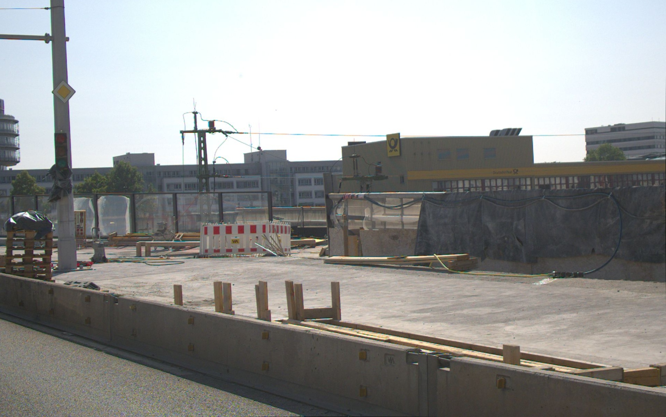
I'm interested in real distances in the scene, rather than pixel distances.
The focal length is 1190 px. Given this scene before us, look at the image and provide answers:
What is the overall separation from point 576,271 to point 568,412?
47.9ft

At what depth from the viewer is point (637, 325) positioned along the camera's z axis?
529 inches

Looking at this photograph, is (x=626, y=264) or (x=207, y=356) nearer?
(x=207, y=356)

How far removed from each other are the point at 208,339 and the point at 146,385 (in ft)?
2.41

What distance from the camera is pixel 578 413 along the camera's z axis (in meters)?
6.25

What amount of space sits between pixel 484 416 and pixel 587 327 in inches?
272

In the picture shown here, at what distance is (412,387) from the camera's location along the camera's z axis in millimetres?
7595

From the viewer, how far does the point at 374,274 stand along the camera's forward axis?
21.8m

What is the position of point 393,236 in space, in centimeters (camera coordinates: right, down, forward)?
(134, 68, 2561)

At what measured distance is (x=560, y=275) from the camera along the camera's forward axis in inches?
743

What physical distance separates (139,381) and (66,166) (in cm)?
1776

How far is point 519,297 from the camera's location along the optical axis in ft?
54.7

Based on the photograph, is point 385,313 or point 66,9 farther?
point 66,9

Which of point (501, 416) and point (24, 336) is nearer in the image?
point (501, 416)

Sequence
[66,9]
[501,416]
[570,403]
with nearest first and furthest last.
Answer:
[570,403], [501,416], [66,9]

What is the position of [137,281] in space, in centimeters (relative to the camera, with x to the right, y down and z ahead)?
(-385, 153, 2366)

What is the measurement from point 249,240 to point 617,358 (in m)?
25.7

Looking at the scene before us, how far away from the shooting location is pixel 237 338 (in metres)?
9.94

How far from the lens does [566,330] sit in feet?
44.0

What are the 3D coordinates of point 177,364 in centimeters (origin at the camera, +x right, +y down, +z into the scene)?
(-142, 147, 1103)

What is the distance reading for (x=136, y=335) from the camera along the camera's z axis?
12146mm

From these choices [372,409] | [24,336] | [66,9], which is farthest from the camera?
[66,9]

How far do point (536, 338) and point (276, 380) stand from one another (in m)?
4.52
